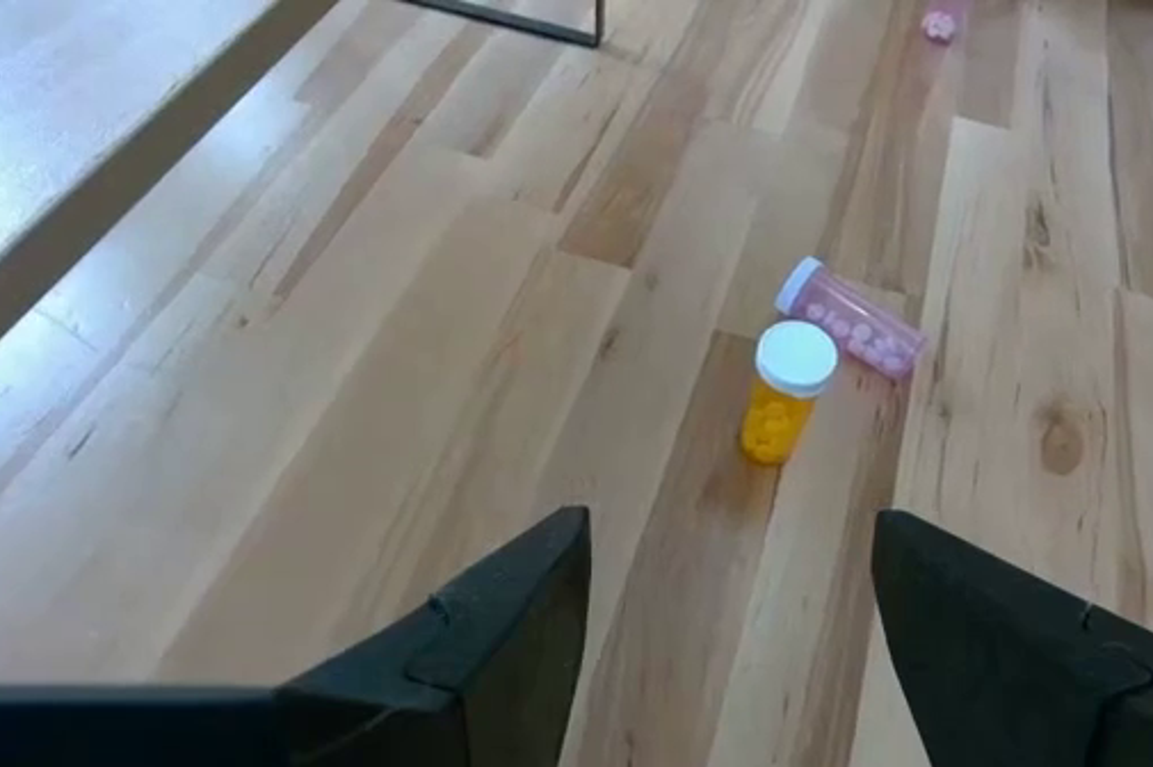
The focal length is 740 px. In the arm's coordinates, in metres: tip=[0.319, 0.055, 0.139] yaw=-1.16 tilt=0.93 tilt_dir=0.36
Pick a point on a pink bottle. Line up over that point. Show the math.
Pink bottle: pixel (818, 297)
Spot straight below the gripper: (679, 738)
Error right in the image ≈ 0.060 m
Error up in the image ≈ 0.178 m
Image right, in the arm's axes = (cos(yaw), sin(yaw)) = (cos(-1.16), sin(-1.16)) = (0.399, -0.917)
Image up, in the arm's axes = (-sin(yaw), cos(yaw)) = (0.917, 0.399)
Move = error right · image right + error up · image up = 0.060 · (0.399, -0.917) + 0.178 · (0.917, 0.399) = (0.187, 0.016) m
Goal = tip + move = (0.319, 0.055) + (0.187, 0.016) = (0.506, 0.071) m
Length of the move = √(0.187² + 0.016²) = 0.188 m
Lined up already (within 0.02 m)? 0.188 ≥ 0.02, so no
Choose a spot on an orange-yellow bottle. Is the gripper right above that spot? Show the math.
Orange-yellow bottle: pixel (797, 357)
Spot straight below the gripper: (679, 738)
Error right in the image ≈ 0.036 m
Error up in the image ≈ 0.109 m
Image right, in the arm's axes = (cos(yaw), sin(yaw)) = (cos(-1.16), sin(-1.16)) = (0.399, -0.917)
Image up, in the arm's axes = (-sin(yaw), cos(yaw)) = (0.917, 0.399)
Move = error right · image right + error up · image up = 0.036 · (0.399, -0.917) + 0.109 · (0.917, 0.399) = (0.114, 0.010) m
Goal = tip + move = (0.319, 0.055) + (0.114, 0.010) = (0.433, 0.065) m
Length of the move = √(0.114² + 0.010²) = 0.114 m
Lined up (within 0.02 m)? 0.114 ≥ 0.02, so no
